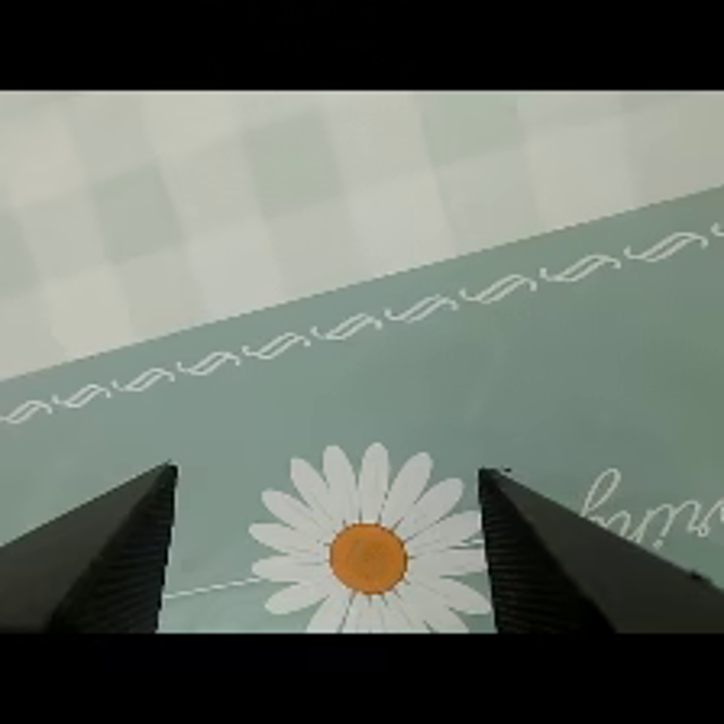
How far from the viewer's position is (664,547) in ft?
1.159

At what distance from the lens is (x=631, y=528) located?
0.354 meters

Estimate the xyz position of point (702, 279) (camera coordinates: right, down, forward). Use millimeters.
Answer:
(154, -40, 327)

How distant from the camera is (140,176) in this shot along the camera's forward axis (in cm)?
36.0

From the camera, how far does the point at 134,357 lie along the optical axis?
0.381m

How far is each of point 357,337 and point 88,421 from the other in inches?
5.71

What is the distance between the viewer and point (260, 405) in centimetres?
37.4

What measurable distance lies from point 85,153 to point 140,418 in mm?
129

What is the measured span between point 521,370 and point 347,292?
0.086 m

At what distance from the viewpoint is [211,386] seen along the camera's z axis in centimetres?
37.7

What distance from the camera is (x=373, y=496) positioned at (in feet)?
1.223

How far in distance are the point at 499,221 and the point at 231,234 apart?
121 mm

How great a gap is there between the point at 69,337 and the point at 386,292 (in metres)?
0.160

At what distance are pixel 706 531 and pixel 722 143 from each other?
6.61 inches

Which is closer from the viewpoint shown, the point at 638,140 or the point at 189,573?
the point at 638,140

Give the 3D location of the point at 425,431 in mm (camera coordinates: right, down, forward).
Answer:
(41, 27, 362)

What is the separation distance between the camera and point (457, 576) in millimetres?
374

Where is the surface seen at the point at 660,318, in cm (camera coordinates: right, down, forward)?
(13.9, -2.4, 33.3)

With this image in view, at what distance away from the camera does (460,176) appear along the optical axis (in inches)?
13.20

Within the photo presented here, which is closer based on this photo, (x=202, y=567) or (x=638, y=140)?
(x=638, y=140)
